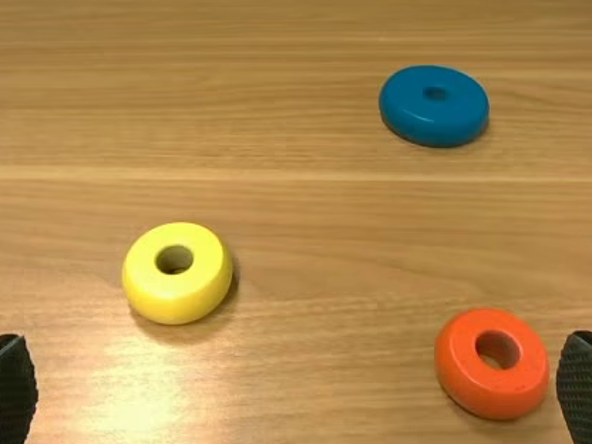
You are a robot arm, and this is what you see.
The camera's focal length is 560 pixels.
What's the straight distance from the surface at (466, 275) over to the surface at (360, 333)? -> Roughly 6.2 centimetres
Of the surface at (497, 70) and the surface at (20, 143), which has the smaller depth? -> The surface at (20, 143)
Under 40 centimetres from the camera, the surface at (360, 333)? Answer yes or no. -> Yes
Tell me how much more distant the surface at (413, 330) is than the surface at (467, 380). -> Roughly 3.5 centimetres
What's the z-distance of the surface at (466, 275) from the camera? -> Roughly 26.7 centimetres
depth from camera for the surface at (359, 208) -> Roughly 29.6 centimetres
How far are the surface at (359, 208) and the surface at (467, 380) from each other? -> Roughly 11.2 centimetres
